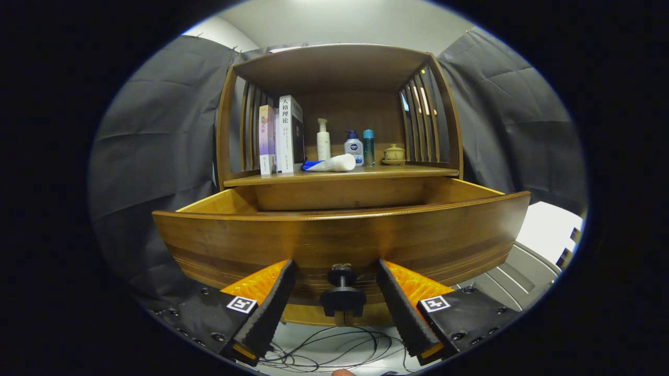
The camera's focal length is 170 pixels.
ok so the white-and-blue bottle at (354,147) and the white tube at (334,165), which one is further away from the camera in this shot The white-and-blue bottle
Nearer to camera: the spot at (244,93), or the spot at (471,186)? The spot at (471,186)
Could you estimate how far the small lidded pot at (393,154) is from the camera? Approx. 530mm
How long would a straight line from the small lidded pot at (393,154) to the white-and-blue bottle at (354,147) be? Approx. 134mm
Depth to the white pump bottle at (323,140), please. Approx. 531mm
